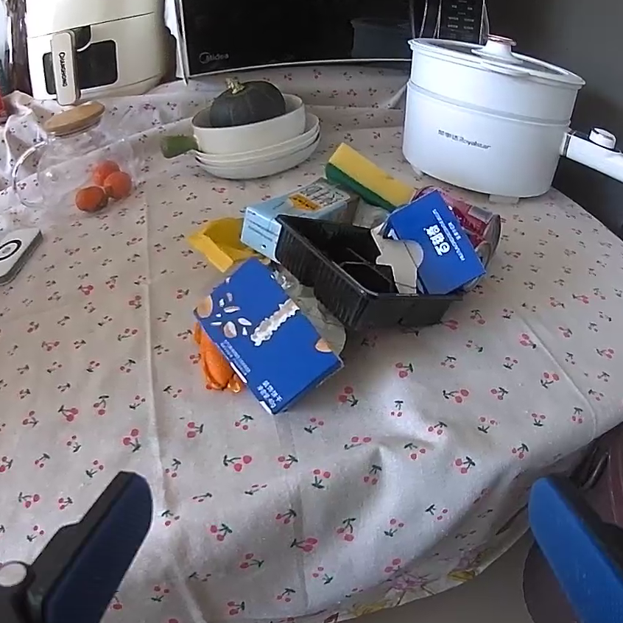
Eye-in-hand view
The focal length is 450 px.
Please work out how wide the blue biscuit box @ (x=254, y=322) is.
5.8 centimeters
So how long's the blue biscuit box @ (x=254, y=322)?
9.1 centimeters
Estimate the distance that separates the squash @ (x=246, y=103) and the black plastic tray @ (x=311, y=246).
32.8 centimeters
